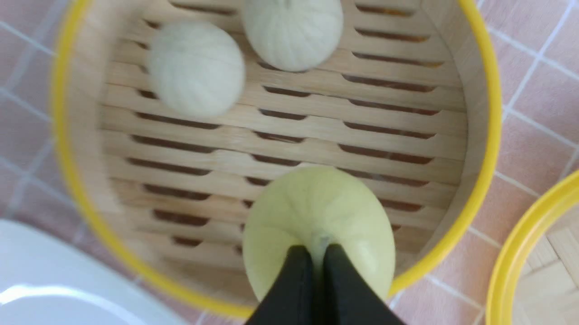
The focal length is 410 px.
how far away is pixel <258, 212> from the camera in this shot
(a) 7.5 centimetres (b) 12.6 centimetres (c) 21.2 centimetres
b
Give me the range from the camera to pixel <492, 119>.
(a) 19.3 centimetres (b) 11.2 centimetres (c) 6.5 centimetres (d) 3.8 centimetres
a
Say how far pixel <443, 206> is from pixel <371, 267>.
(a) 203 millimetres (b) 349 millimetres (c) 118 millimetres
c
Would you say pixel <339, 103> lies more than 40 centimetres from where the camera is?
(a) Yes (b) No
b
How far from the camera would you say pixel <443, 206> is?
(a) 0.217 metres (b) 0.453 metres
a
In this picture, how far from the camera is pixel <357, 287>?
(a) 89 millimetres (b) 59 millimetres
a
